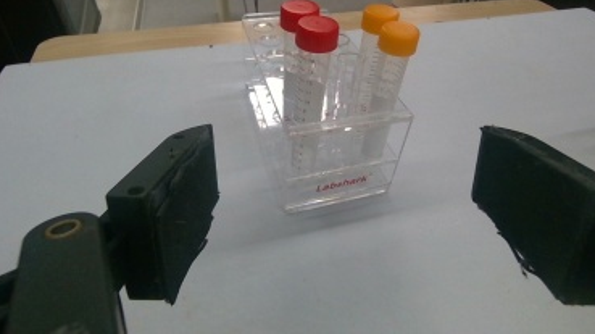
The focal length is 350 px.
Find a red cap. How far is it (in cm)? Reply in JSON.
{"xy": [318, 26], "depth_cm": 16.7}
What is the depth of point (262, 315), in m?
0.189
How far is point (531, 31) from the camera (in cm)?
48.9
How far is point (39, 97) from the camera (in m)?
0.315
